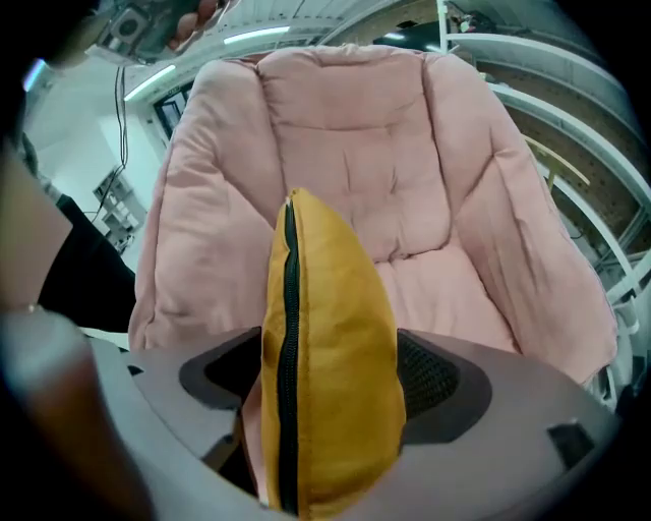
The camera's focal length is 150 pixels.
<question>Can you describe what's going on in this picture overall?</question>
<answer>A gripper is holding a yellow zippered pouch in front of a padded pink chair. Around it is a bright room with strip lights on the ceiling, white metal framing on the right and part of a person on the left.</answer>
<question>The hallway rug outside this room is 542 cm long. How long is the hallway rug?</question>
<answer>The hallway rug is 542 cm long.</answer>
<question>Let me know the depth of the pink seat @ x=346, y=153. Measure in mm. Just the number.</question>
<answer>269</answer>
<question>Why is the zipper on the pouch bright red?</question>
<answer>It isn't red; it's black.</answer>
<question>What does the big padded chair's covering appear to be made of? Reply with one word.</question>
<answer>Fabric</answer>
